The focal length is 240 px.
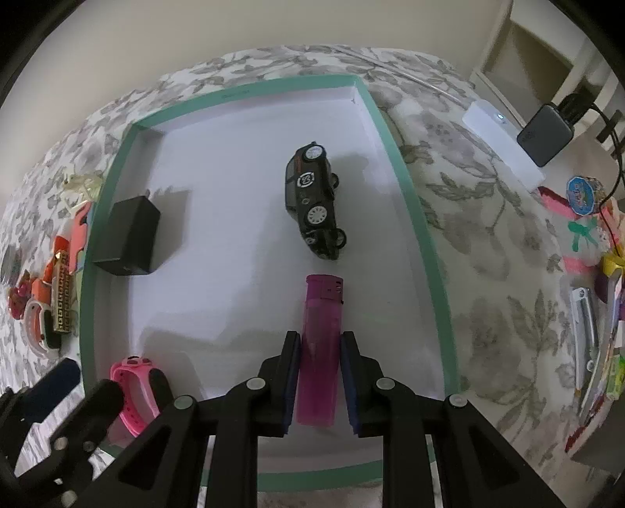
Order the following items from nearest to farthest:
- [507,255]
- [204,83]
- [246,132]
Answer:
[507,255], [246,132], [204,83]

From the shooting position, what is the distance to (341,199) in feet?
0.52

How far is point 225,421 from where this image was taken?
0.06 m

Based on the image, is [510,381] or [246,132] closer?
[510,381]

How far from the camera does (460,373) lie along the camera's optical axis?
0.418 feet

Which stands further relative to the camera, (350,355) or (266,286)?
(266,286)

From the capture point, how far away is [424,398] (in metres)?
0.07

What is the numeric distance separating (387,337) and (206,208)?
5.87 inches

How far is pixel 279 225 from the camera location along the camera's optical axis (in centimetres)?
15.1

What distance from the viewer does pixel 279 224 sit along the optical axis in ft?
0.50

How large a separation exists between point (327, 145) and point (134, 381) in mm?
229

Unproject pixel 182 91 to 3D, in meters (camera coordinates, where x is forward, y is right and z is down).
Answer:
(0.209, -0.178, -0.244)

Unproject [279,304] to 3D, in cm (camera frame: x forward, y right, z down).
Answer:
(13.7, -2.1, 1.7)

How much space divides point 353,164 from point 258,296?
11.7 centimetres

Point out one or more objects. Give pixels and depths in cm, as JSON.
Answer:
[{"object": "glossy black toy car", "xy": [313, 195], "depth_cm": 12.1}, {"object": "purple lighter", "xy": [319, 344], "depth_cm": 11.7}]

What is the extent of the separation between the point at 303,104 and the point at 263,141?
0.06 m

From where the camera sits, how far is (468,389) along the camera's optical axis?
12.4 centimetres

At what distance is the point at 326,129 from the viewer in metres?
0.18
